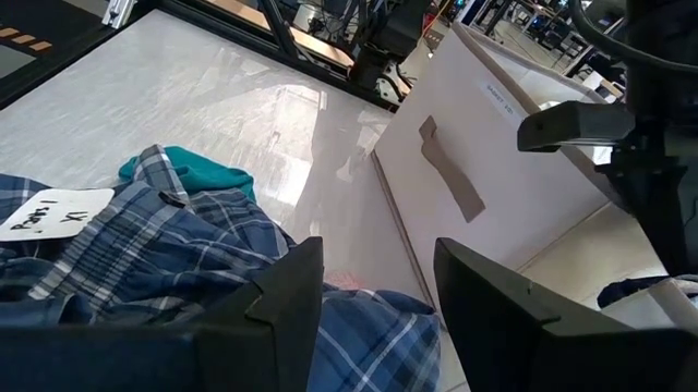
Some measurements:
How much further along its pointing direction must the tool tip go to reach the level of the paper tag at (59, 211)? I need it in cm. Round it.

5

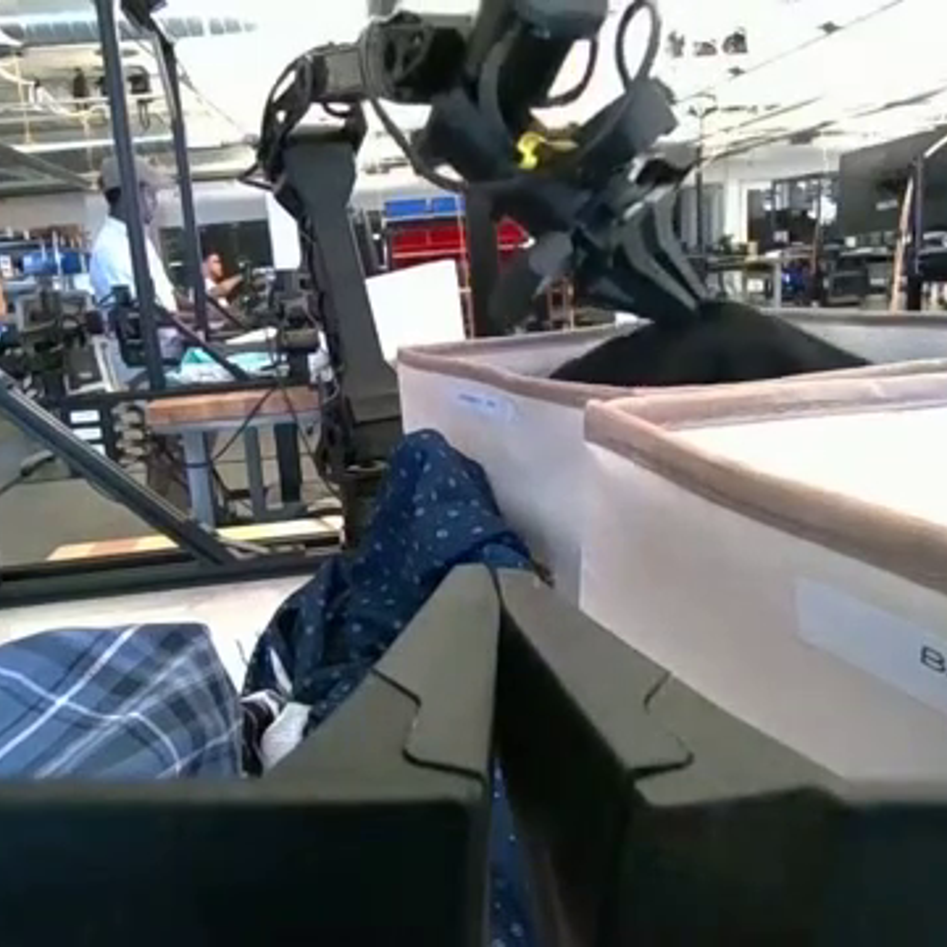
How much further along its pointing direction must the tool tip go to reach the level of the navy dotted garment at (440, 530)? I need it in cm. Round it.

26

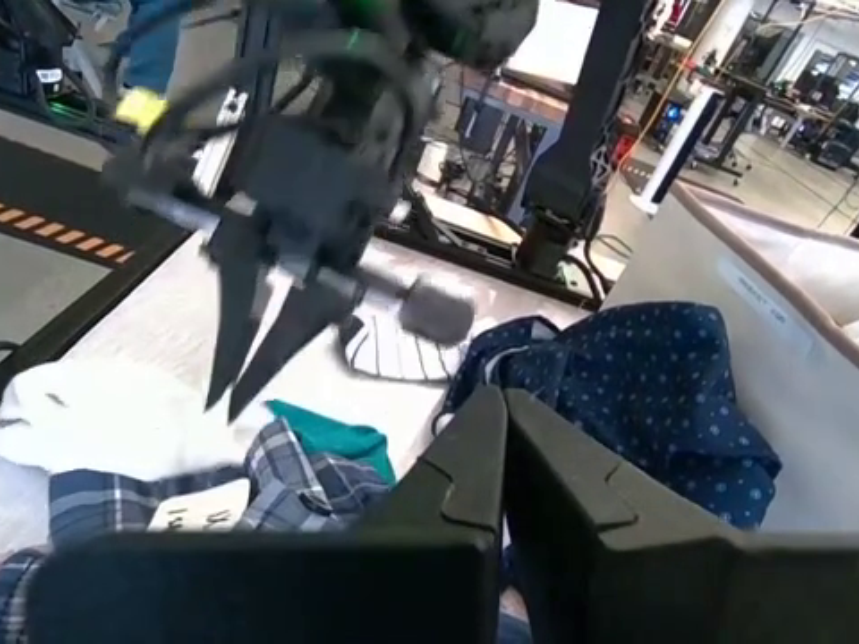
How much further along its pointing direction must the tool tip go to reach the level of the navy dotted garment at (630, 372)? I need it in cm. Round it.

24

